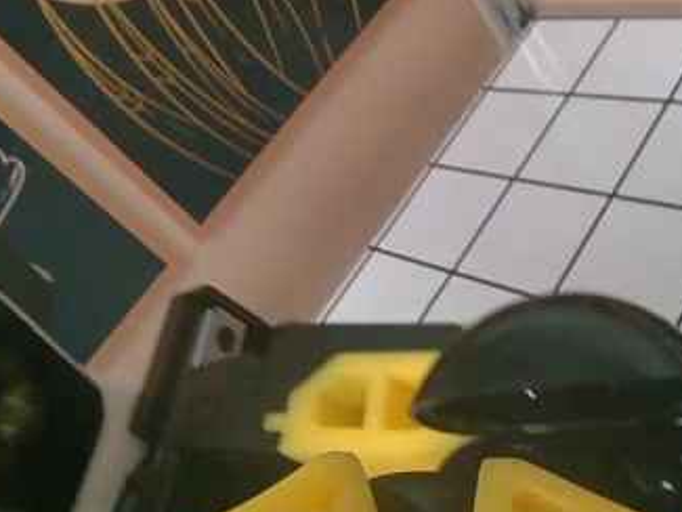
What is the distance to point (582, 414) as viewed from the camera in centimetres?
12.1

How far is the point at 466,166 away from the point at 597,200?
0.490ft

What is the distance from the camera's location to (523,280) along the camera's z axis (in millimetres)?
624

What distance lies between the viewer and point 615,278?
0.574 metres

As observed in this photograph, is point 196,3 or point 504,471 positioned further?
point 196,3

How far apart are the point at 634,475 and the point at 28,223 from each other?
0.594m

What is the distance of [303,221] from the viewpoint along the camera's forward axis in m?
0.785

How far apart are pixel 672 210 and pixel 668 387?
507 millimetres

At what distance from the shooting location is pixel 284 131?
0.756 m

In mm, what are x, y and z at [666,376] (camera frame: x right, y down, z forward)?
(45, 17, 113)

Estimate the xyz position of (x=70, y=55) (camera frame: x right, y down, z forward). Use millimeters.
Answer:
(-203, -152, 633)

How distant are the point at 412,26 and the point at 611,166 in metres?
0.279

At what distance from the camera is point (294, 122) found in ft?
2.498

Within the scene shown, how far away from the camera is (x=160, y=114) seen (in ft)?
2.249

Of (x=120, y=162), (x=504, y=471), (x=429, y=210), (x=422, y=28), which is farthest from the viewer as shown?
(x=422, y=28)

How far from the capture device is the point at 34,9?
2.007 ft

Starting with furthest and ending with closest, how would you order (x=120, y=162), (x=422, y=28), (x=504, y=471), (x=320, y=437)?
(x=422, y=28) > (x=120, y=162) > (x=320, y=437) > (x=504, y=471)

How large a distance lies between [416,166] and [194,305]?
61.9 centimetres

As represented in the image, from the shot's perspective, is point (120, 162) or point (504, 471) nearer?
point (504, 471)

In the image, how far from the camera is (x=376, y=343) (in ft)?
0.523

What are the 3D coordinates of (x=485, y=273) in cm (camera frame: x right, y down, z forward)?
(11.5, 1.4, 65.3)

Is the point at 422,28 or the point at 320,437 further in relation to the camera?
the point at 422,28

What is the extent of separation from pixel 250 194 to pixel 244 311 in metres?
0.561
